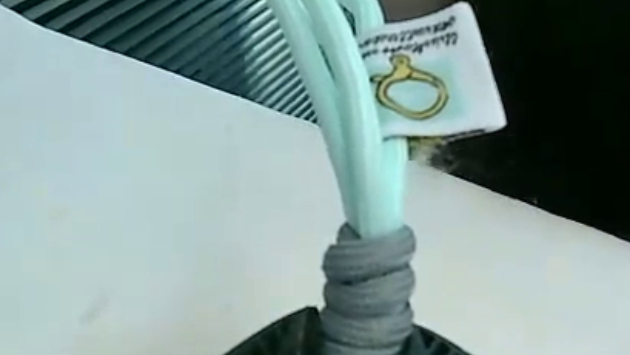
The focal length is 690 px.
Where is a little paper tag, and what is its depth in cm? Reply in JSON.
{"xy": [427, 67], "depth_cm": 13.1}
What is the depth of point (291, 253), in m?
0.405
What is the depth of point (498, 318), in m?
0.377
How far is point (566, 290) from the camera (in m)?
0.388
